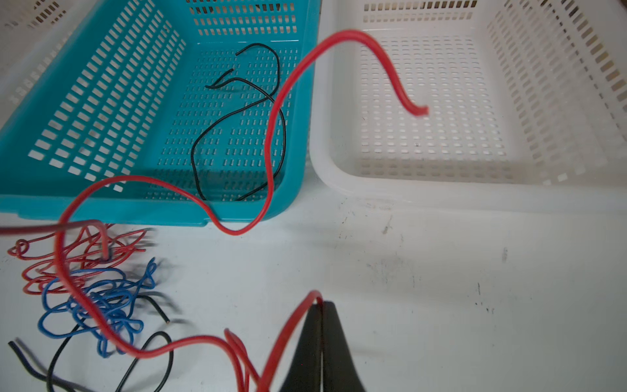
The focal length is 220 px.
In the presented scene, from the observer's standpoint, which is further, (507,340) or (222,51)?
(222,51)

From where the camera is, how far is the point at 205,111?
1.068ft

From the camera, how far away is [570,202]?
141mm

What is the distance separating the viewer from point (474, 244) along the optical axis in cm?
23.4

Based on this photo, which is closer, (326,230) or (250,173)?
(326,230)

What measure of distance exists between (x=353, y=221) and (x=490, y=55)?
29.9cm

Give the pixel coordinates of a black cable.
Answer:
(192,153)

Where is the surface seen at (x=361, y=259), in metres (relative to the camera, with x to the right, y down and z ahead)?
(0.046, 0.067, 0.234)

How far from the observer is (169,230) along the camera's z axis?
260 mm

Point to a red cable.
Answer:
(295, 322)

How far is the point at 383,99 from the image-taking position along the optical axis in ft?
1.027

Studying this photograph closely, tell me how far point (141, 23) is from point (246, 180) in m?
0.248

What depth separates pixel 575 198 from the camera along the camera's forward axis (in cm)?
14.1

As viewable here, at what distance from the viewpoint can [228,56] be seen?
0.365m

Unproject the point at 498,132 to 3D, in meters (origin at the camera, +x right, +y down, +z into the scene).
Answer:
(0.224, -0.068, 0.272)

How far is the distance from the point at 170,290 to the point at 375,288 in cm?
21.5

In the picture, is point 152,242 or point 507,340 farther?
point 152,242

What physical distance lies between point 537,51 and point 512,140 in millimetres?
91

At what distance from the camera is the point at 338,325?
0.081m
